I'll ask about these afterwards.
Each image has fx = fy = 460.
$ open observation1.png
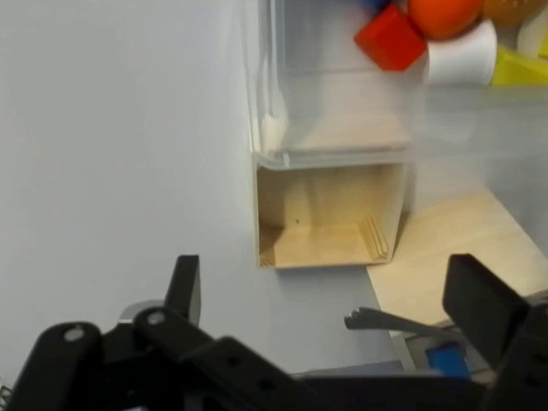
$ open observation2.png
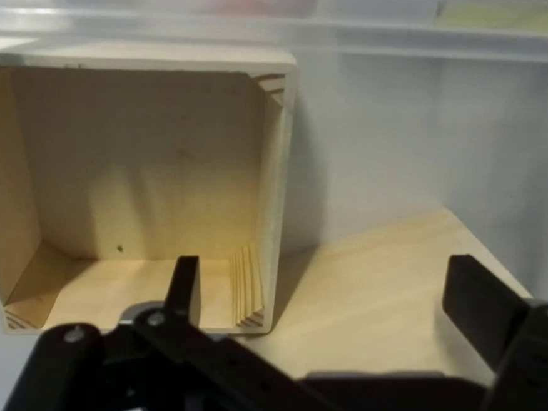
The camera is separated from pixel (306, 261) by 10.9 inches.
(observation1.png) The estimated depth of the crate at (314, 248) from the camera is 18.5 inches.
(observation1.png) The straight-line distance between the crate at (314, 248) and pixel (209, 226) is 4.4 inches.
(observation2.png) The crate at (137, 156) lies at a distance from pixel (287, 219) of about 3.6 inches.
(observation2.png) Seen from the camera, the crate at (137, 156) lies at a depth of 9.6 inches.
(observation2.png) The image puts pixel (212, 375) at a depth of 3.4 inches.
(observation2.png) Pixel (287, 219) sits 10.5 inches from the camera.
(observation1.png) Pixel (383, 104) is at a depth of 16.4 inches.
